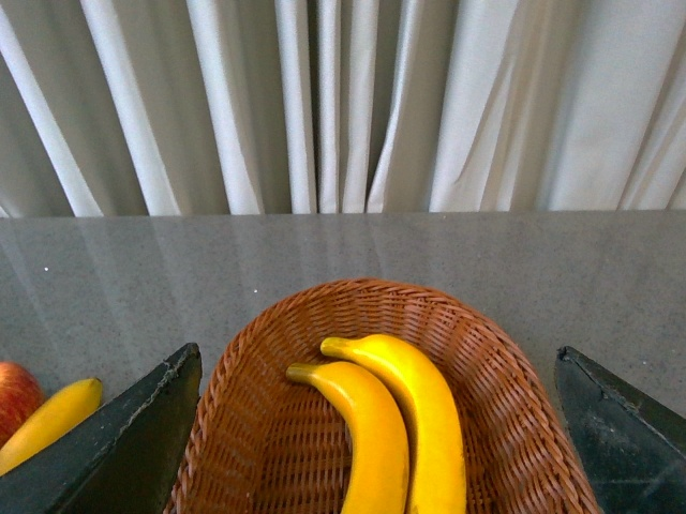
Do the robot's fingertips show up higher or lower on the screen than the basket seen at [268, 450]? The robot's fingertips are higher in the picture.
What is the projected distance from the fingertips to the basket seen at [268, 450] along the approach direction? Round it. Close to 13 centimeters.
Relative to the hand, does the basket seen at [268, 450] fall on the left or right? Should be left.
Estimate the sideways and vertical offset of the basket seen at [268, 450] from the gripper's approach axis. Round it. Move the gripper 6 centimeters to the left and 21 centimeters down.
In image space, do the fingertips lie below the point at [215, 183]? Yes.
